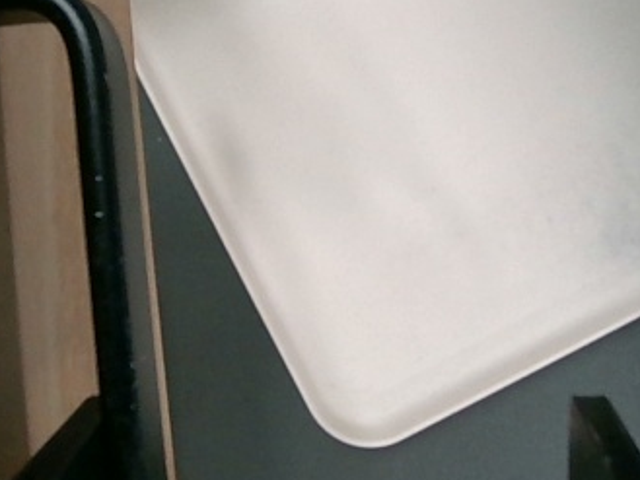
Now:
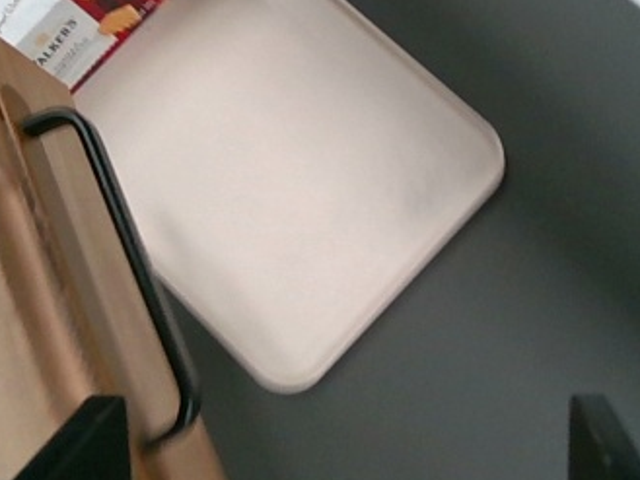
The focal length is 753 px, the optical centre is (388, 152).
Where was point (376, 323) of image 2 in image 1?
[501, 390]
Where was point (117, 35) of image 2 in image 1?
out of view
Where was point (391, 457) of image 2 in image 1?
out of view
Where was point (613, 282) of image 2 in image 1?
out of view
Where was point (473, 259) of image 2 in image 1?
out of view
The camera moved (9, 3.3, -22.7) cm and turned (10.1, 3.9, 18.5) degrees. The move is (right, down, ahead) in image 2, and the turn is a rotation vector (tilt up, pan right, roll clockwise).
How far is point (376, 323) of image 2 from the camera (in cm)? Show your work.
In image 1: (501, 390)
Lens distortion: small
Without the rotation = (501, 390) rotated by (-10.1, -3.9, -18.5) degrees = (551, 496)
Shift in x = 551 - 376 = 175 px
Pixels from centre = 551 - 388 = 163 px
Depth = (focal length · move right - pixels from centre · move ahead) / shift = (753 · 9 - 163 · (-22.7)) / 175 = (6777 - (-3700.1)) / 175 = 10477.1 / 175 = 59.9 cm
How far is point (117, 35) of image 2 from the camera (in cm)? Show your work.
In image 1: out of view, so can't triangulate
Estimated depth ≈ 63.2 cm
